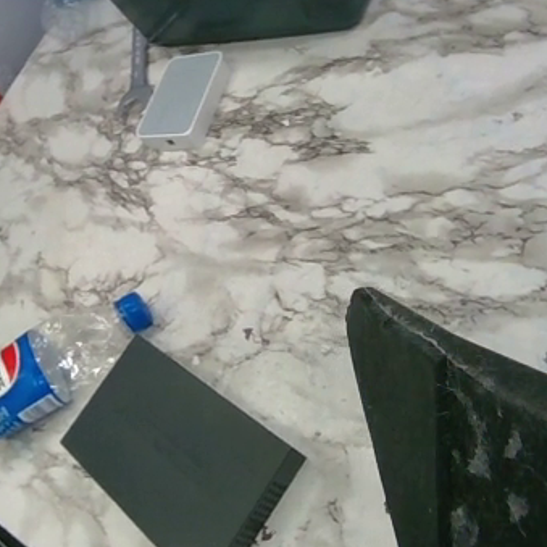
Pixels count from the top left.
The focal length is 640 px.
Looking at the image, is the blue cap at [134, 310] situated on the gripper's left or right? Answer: Left.
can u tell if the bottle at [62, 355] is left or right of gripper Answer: Left.
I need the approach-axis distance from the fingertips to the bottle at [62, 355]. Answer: Roughly 17.6cm.
